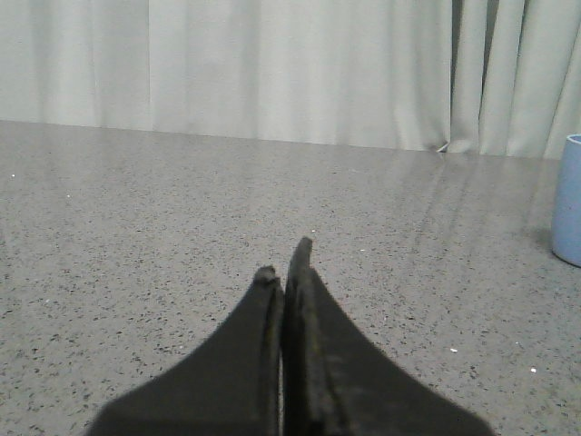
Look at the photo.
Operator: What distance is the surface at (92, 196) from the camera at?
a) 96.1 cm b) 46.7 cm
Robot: b)
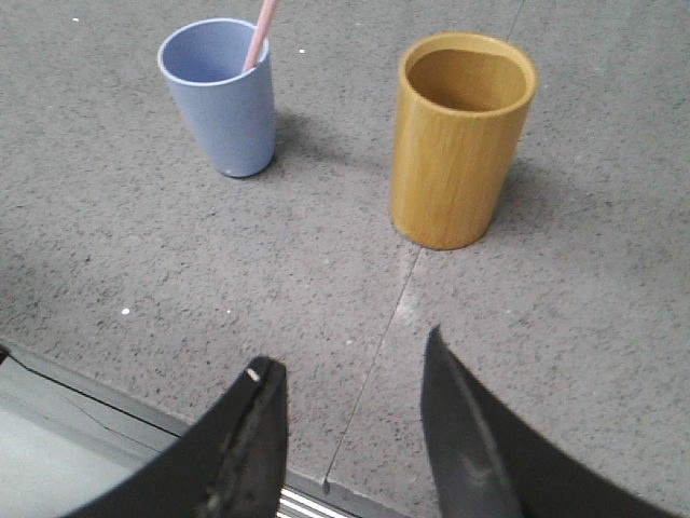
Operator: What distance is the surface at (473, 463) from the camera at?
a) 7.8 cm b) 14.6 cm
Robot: a)
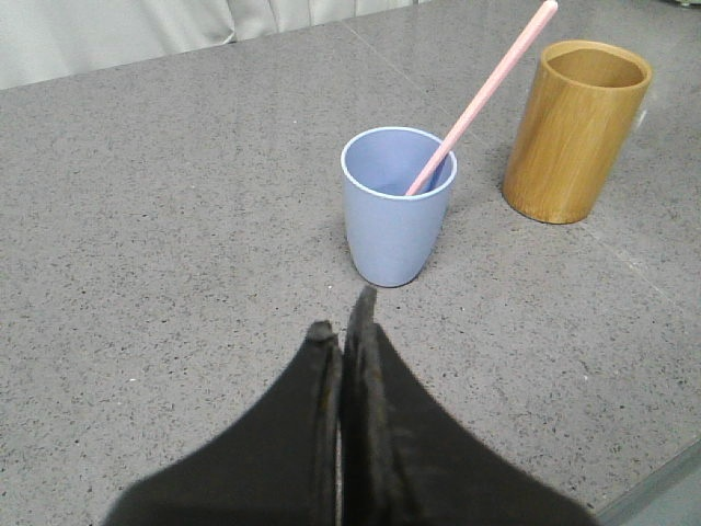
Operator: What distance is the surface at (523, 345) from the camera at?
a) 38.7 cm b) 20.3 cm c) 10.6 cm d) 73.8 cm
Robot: a)
